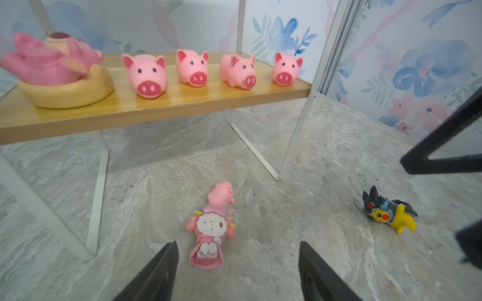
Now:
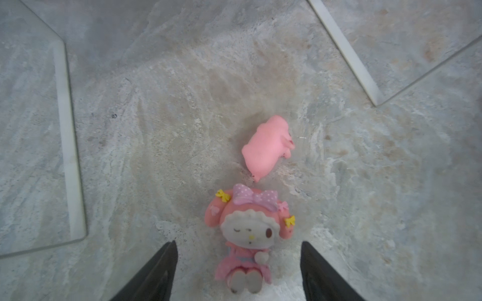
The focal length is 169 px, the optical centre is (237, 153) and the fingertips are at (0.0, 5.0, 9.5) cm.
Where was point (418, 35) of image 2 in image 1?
[292, 153]
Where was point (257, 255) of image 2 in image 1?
[214, 239]
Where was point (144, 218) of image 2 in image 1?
[141, 242]
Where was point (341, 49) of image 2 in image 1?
[258, 158]
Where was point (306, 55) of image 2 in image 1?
[242, 160]
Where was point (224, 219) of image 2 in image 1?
[198, 220]
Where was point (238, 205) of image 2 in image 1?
[206, 212]
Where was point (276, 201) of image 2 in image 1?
[225, 214]
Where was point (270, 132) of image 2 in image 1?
[221, 185]
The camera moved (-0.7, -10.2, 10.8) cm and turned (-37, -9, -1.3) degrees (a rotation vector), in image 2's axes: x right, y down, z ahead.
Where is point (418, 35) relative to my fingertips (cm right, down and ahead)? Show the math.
Match in image 1: (292, 153)
Lens distortion: small
Without the rotation = (292, 153) rotated by (37, 9, 1.3) degrees = (345, 22)
Shift in x = 345 - 418 = -73 px
Pixels from centre = 345 - 237 = 108 px
Depth = (focal length * move right - pixels from centre * move ahead) / shift = (169 * (-0.7) - 108 * 10.8) / (-73) = (-118.3 - 1166.4) / (-73) = -1284.7 / (-73) = 17.6 cm
Right of the camera ~ 19.0 cm
Down from the camera ~ -11.5 cm
From the fingertips = (right, down, depth) - fingertips = (19.0, -11.5, 17.6) - (0.0, 5.0, 9.5) = (19.0, -16.5, 8.1) cm
Would closing now pinch that exact spot? no
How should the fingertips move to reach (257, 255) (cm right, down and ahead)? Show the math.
Match in image 1: (214, 239)
Lens distortion: small
Without the rotation = (214, 239) rotated by (37, 9, 1.3) degrees = (242, 123)
Shift in y = 123 - 255 = -132 px
Pixels from centre = 123 - 153 = -30 px
Depth = (focal length * move down - pixels from centre * move ahead) / shift = (169 * (-10.2) - (-30) * 10.8) / (-132) = (-1723.8 - (-324)) / (-132) = -1399.8 / (-132) = 10.6 cm
Right of the camera ~ 1.2 cm
Down from the camera ~ 6.0 cm
From the fingertips = (right, down, depth) - fingertips = (1.2, 6.0, 10.6) - (0.0, 5.0, 9.5) = (1.2, 1.0, 1.1) cm
Would closing now pinch that exact spot? maybe
